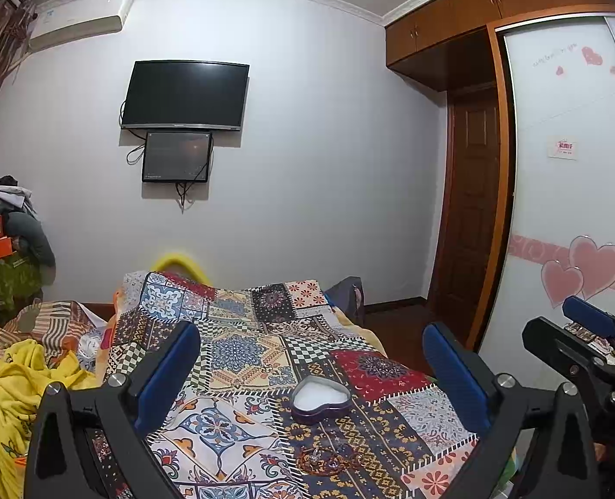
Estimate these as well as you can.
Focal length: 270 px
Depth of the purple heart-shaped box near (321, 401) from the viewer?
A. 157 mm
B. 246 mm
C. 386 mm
C
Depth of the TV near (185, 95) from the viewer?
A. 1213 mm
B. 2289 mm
A
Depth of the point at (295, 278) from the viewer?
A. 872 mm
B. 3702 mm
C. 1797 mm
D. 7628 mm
C
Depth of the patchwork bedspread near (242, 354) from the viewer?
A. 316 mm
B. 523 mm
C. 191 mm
B
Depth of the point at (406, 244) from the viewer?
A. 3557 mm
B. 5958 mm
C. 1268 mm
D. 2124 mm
D
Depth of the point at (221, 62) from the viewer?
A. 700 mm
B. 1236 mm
B
